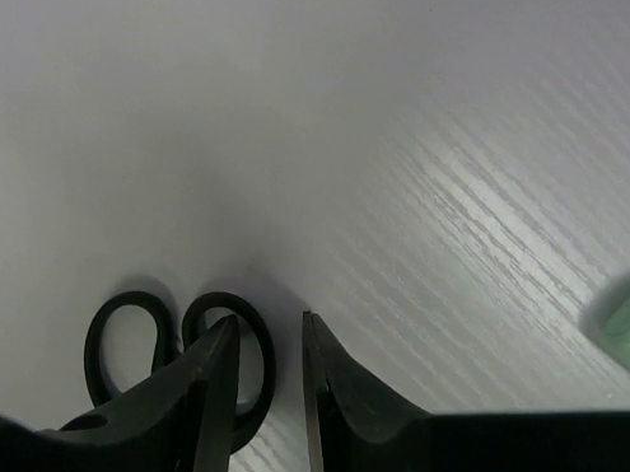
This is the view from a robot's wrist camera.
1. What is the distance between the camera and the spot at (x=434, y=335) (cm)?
14.7 cm
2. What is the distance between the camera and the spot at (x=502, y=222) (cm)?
14.3 cm
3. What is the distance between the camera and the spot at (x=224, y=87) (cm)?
14.3 cm
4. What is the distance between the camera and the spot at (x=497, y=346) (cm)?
14.7 cm
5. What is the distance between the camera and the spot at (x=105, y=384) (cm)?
15.2 cm
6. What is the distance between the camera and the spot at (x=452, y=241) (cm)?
14.5 cm
